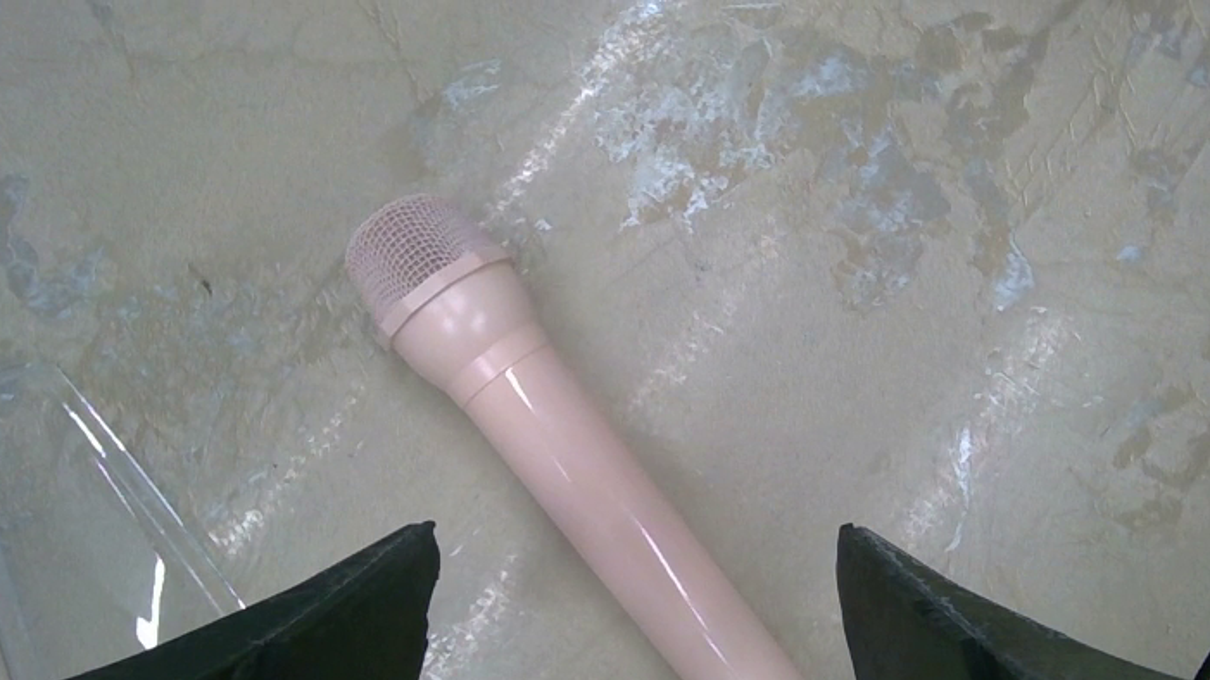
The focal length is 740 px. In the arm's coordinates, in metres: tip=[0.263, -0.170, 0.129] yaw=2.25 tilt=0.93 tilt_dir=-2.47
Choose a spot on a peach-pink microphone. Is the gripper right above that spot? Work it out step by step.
Peach-pink microphone: at (598, 518)
Where the gripper would land: (644, 521)
Offset right in the picture ~ -0.015 m
Offset up in the picture ~ 0.001 m
Picture right, in the arm's axes = (cos(yaw), sin(yaw)) = (cos(2.25), sin(2.25)) = (-0.628, 0.778)
Picture up, in the arm's axes = (-sin(yaw), cos(yaw)) = (-0.778, -0.628)
Move = offset right * picture right + offset up * picture up = -0.015 * (-0.628, 0.778) + 0.001 * (-0.778, -0.628) = (0.009, -0.012) m
New position = tip + move = (0.263, -0.170) + (0.009, -0.012) = (0.272, -0.182) m
Length of the move = sqrt(0.009**2 + (-0.012)**2) = 0.015 m
Lined up (within 0.02 m)? 0.015 < 0.02, so yes
